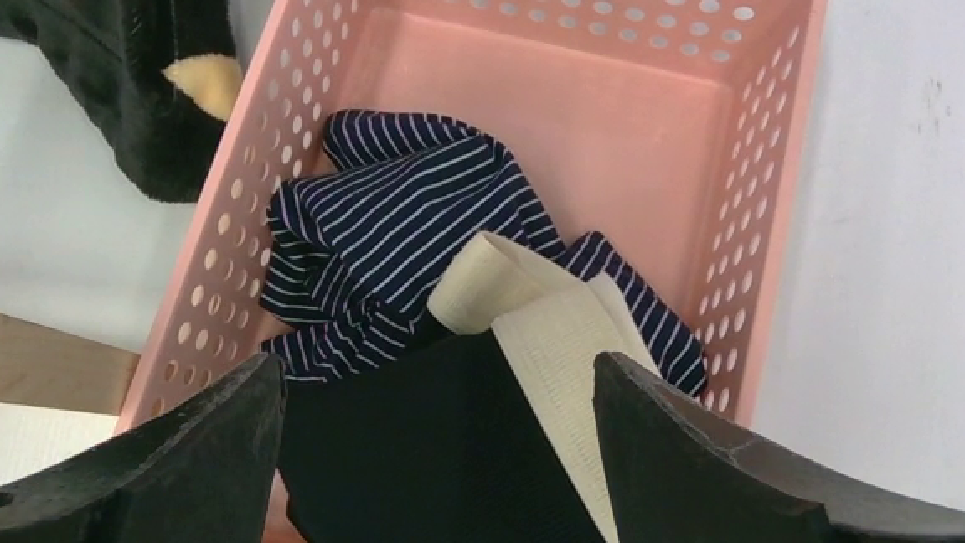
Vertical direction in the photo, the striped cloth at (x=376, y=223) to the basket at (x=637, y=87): up.
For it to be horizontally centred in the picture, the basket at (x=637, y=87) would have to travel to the left.
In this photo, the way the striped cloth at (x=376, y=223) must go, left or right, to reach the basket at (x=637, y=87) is right.
